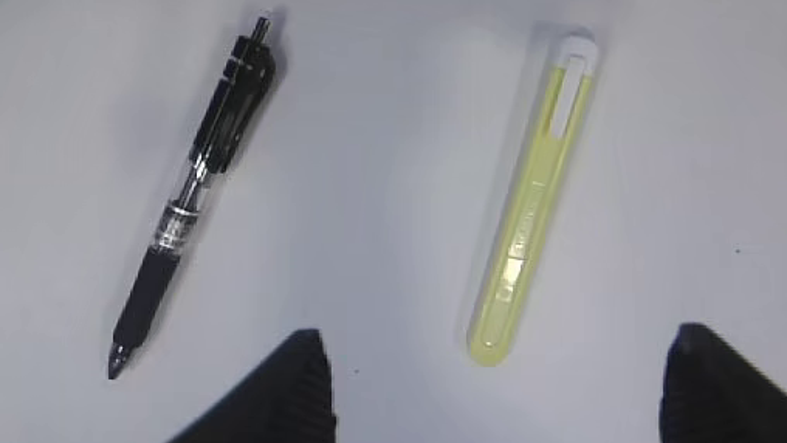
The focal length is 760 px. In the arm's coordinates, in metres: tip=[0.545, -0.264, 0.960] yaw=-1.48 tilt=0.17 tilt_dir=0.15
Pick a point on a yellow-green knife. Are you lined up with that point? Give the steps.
Yellow-green knife: at (542, 164)
Where the gripper would land: (486, 141)
Error right in the image ≈ 0.020 m
Error up in the image ≈ -0.007 m
Image right, in the arm's axes = (cos(yaw), sin(yaw)) = (cos(-1.48), sin(-1.48)) = (0.091, -0.996)
Image up, in the arm's axes = (-sin(yaw), cos(yaw)) = (0.996, 0.091)
Move = error right × image right + error up × image up = 0.020 × (0.091, -0.996) + (-0.007) × (0.996, 0.091) = (-0.005, -0.021) m
Goal = tip + move = (0.545, -0.264) + (-0.005, -0.021) = (0.540, -0.285) m
Distance to move = √((-0.005)² + (-0.021)²) = 0.022 m
Lined up (within 0.02 m)? 0.022 ≥ 0.02, so no
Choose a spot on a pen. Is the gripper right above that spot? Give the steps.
Pen: at (250, 72)
Where the gripper would land: (486, 141)
Error right in the image ≈ -0.083 m
Error up in the image ≈ 0.026 m
Image right, in the arm's axes = (cos(yaw), sin(yaw)) = (cos(-1.48), sin(-1.48)) = (0.091, -0.996)
Image up, in the arm's axes = (-sin(yaw), cos(yaw)) = (0.996, 0.091)
Move = error right × image right + error up × image up = -0.083 × (0.091, -0.996) + 0.026 × (0.996, 0.091) = (0.018, 0.085) m
Goal = tip + move = (0.545, -0.264) + (0.018, 0.085) = (0.563, -0.179) m
Distance to move = √(0.018² + 0.085²) = 0.087 m
Lined up (within 0.02 m)? 0.087 ≥ 0.02, so no
